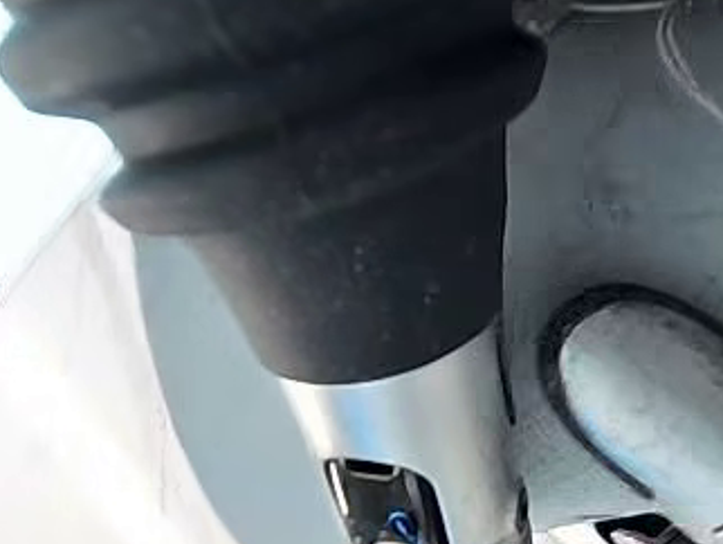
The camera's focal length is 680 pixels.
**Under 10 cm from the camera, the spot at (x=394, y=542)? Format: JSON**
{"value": true}

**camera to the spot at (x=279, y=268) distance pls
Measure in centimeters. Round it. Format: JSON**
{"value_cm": 6}

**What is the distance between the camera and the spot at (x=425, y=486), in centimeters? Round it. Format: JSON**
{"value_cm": 7}

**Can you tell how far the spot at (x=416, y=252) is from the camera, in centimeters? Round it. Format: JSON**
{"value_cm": 6}

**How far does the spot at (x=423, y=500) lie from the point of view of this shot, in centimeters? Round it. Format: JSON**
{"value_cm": 7}

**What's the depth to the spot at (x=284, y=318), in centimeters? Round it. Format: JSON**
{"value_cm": 6}

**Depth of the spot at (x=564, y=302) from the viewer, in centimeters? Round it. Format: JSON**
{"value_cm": 8}

